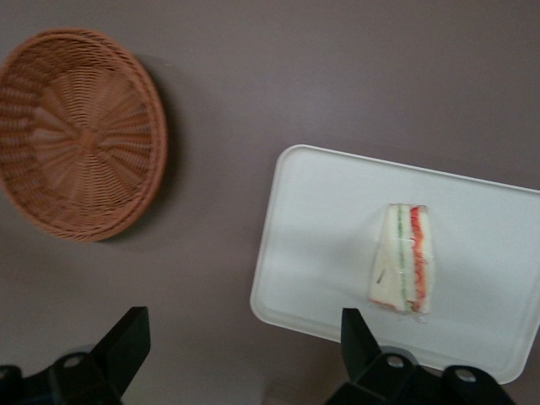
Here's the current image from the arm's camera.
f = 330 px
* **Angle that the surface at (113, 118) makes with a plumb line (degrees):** 90
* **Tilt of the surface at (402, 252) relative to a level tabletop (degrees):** 34
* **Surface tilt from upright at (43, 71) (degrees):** 29
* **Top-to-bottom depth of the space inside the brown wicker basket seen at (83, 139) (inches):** 2
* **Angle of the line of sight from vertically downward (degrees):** 12
